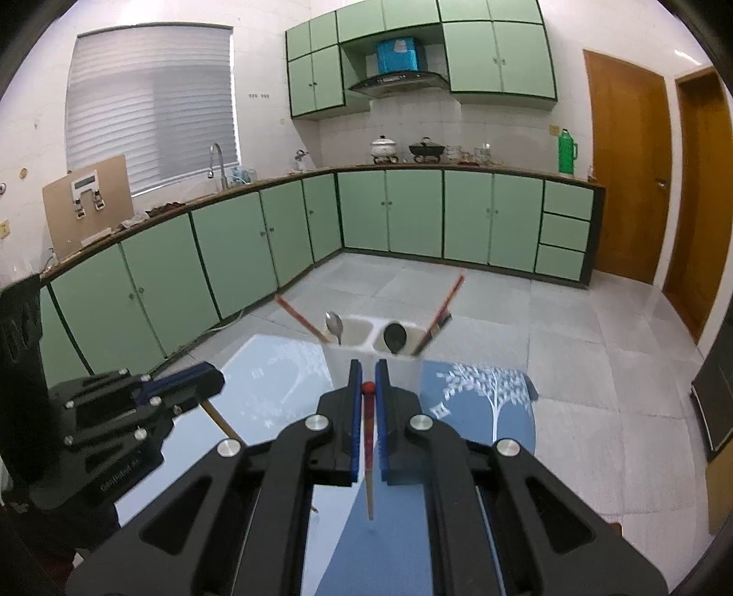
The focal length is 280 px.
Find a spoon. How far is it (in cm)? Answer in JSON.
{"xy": [334, 323], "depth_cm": 42.6}
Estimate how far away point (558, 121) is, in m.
1.552
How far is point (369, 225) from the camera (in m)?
2.354
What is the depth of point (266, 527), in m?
0.041
